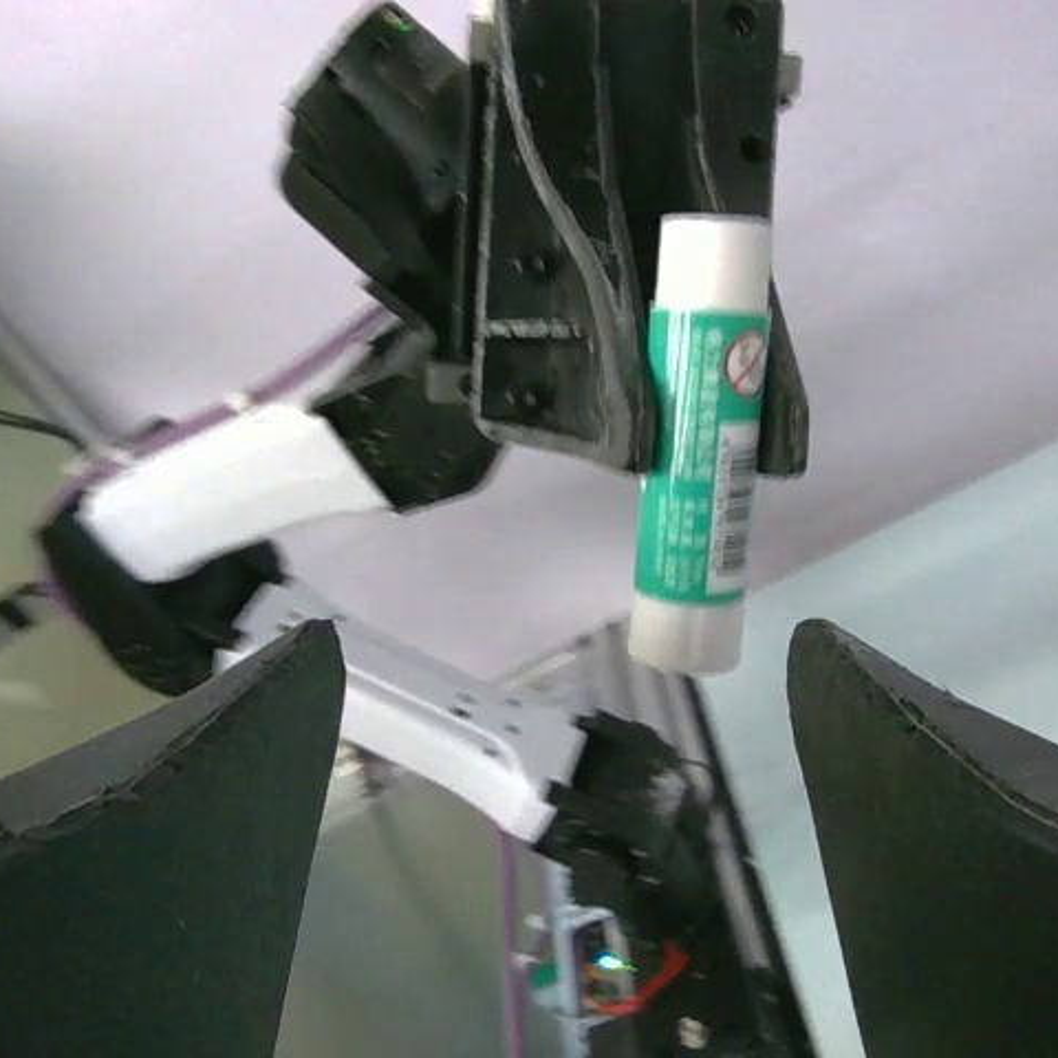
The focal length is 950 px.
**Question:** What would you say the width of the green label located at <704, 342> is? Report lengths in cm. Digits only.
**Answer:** 1.6

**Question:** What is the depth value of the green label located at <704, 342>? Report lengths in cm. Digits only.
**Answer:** 14.6

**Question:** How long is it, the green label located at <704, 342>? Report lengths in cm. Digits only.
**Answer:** 4.6

